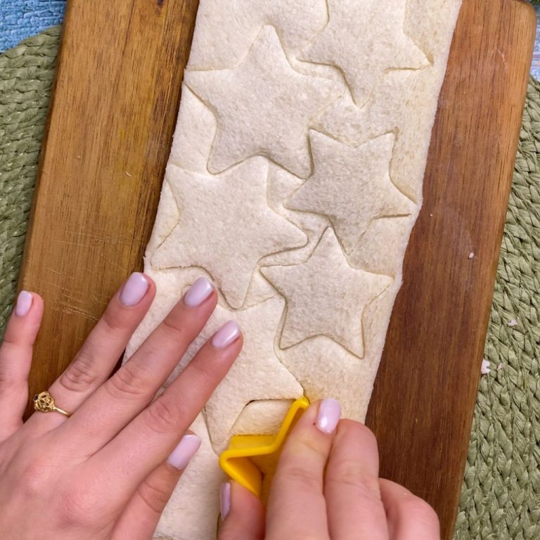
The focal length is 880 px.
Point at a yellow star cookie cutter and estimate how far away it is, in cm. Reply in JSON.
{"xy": [258, 451], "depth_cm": 37.0}
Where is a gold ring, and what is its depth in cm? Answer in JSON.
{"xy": [47, 404], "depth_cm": 38.6}
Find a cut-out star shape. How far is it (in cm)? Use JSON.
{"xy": [264, 107], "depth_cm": 37.7}
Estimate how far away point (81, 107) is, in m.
0.399
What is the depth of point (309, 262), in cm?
38.1
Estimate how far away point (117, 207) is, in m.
0.403
